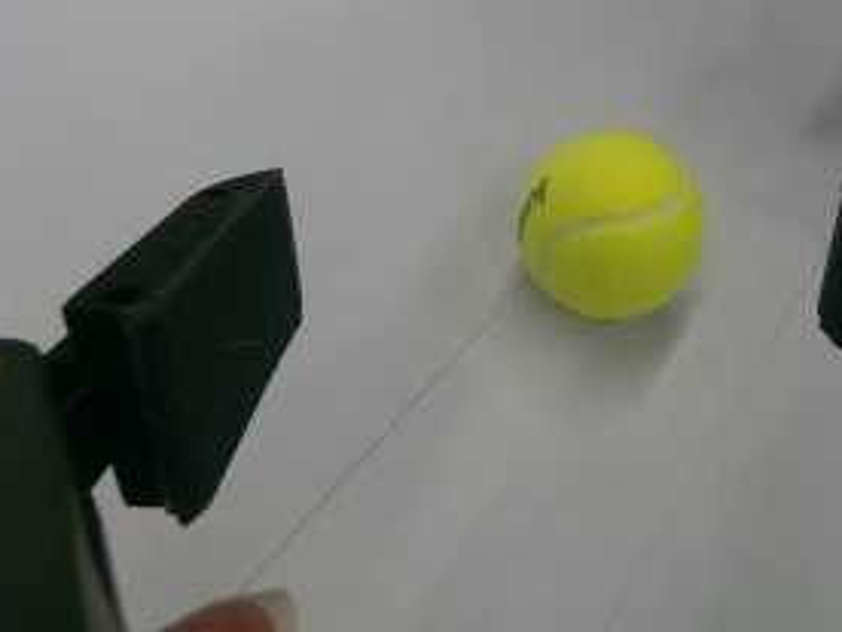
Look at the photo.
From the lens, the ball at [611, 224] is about 20.9 centimeters away.
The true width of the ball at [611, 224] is 6.2 centimeters.
